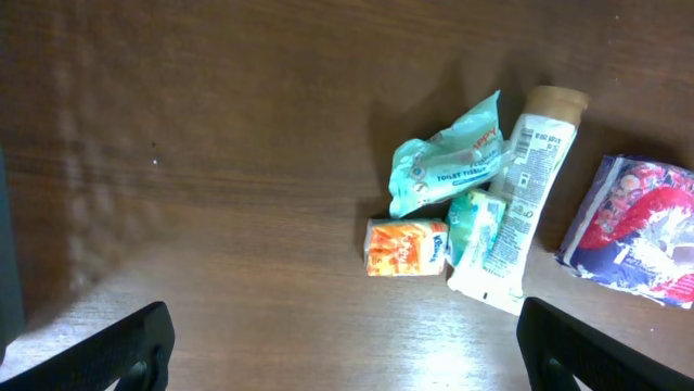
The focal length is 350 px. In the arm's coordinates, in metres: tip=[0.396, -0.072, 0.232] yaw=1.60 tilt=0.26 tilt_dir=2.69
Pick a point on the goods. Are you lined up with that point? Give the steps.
Goods: pixel (406, 249)
Going straight down, the gripper lands at: (316, 173)
Error right in the image: about 0.081 m
Error up in the image: about -0.068 m
Image right, in the arm's axes = (cos(yaw), sin(yaw)) = (cos(1.60), sin(1.60)) = (-0.029, 1.000)
Image up, in the arm's axes = (-sin(yaw), cos(yaw)) = (-1.000, -0.029)
Move = error right * image right + error up * image up = 0.081 * (-0.029, 1.000) + (-0.068) * (-1.000, -0.029) = (0.066, 0.083) m
Goal = tip + move = (0.396, -0.072) + (0.066, 0.083) = (0.462, 0.011) m
Distance to move = sqrt(0.066^2 + 0.083^2) = 0.106 m
Lined up (within 0.02 m)? 0.106 >= 0.02, so no
